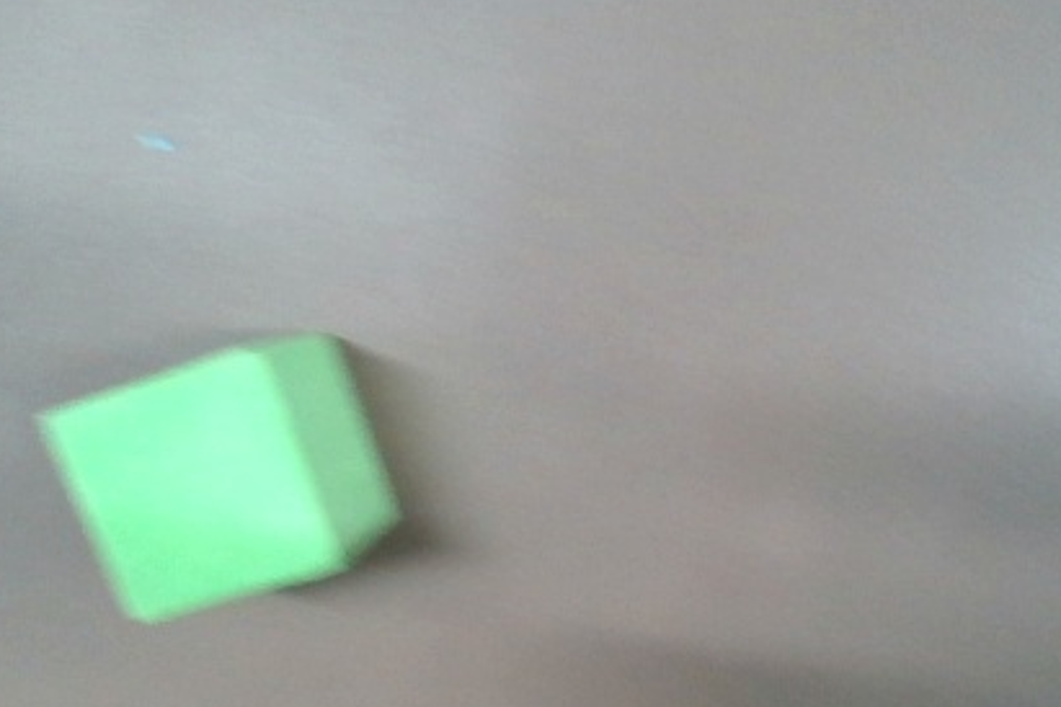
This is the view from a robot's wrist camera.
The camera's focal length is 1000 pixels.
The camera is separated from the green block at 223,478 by 254 mm.
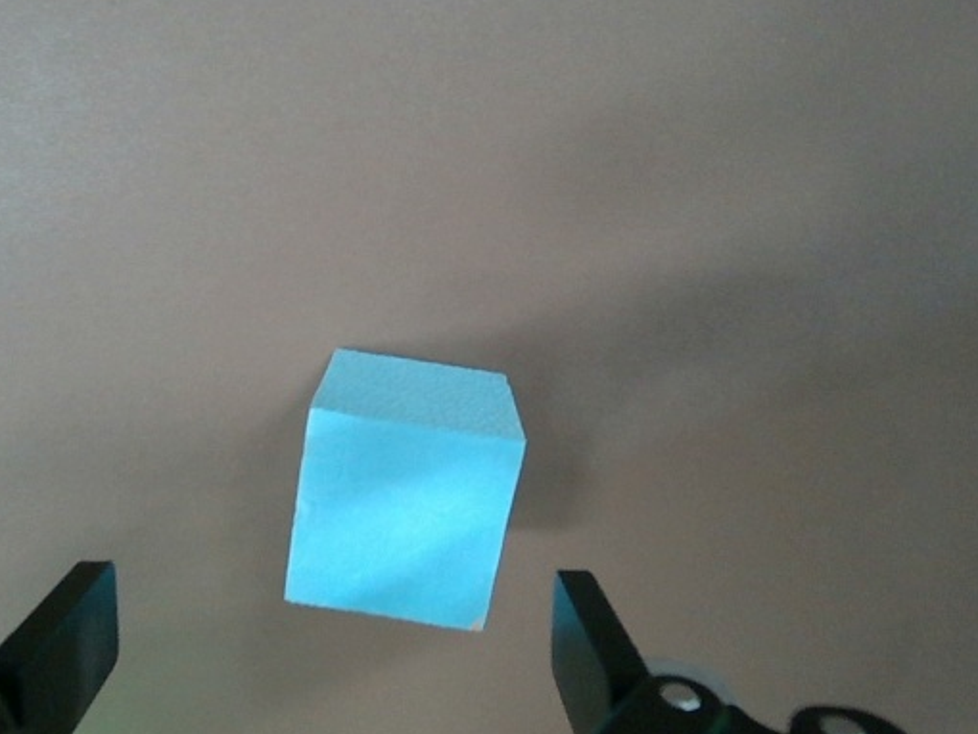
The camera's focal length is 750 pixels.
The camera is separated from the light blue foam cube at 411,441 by 198 mm.
